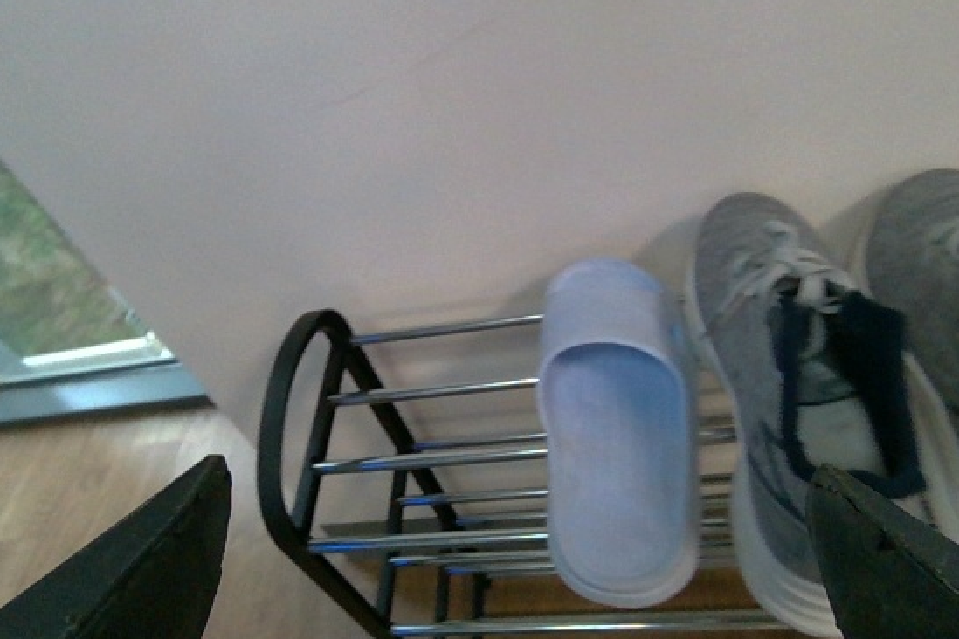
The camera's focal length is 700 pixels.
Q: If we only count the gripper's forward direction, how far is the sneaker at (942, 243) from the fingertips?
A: ~10.4 in.
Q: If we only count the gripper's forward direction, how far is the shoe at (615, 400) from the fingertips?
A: ~10.3 in.
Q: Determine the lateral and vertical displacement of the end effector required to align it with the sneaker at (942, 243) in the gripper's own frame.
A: Right by 9.6 in / down by 3.0 in.
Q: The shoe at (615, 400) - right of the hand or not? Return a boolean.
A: True
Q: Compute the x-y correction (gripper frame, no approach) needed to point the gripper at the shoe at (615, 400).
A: Right by 3.2 in / down by 6.9 in.
